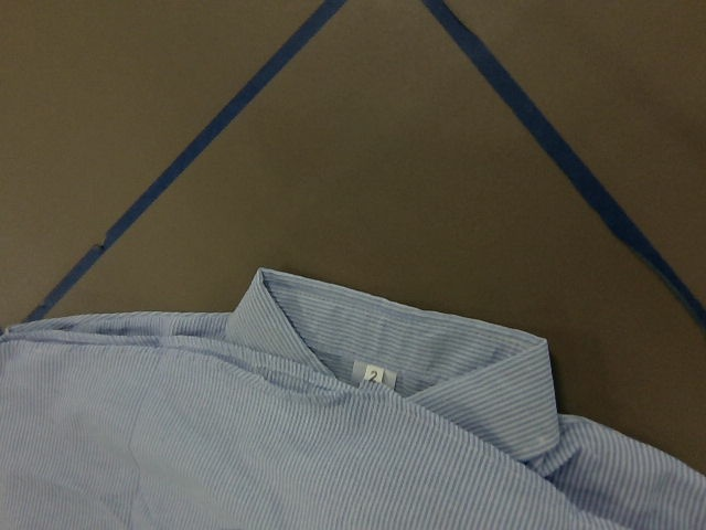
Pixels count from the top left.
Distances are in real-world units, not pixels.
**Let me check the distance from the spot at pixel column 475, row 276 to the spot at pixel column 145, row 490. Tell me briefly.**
~9.8 inches

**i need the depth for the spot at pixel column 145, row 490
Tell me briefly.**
Approximately 12.9 inches.

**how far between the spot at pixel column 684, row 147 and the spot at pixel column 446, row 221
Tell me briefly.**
Estimated: 4.4 inches.

